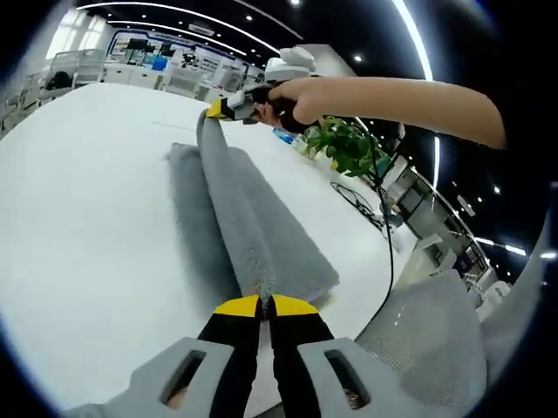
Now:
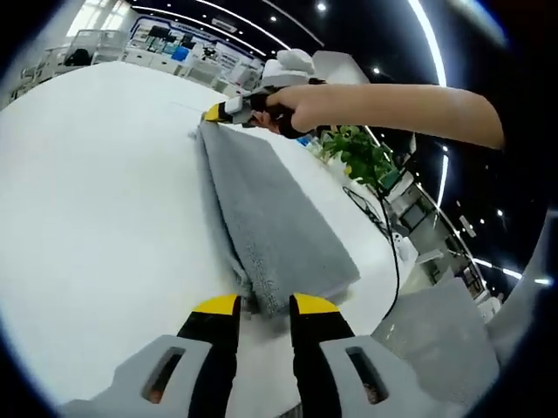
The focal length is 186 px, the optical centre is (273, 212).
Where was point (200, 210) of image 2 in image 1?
[177, 234]
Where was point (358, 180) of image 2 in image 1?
[347, 173]
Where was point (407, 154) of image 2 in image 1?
[397, 140]
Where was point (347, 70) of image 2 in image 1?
[328, 60]
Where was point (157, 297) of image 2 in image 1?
[144, 318]
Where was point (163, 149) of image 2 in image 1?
[140, 176]
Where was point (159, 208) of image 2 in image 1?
[140, 238]
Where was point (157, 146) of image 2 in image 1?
[135, 174]
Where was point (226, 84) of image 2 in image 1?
[208, 88]
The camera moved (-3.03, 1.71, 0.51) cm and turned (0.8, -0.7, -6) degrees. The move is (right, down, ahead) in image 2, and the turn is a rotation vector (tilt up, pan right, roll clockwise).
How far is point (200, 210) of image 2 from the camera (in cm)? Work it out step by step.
Match in image 1: (177, 234)
Lens distortion: too large to triangulate
Estimated depth ≈ 17.6 cm
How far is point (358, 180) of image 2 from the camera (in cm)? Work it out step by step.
Match in image 1: (347, 173)
Lens distortion: too large to triangulate
Estimated depth ≈ 85.6 cm
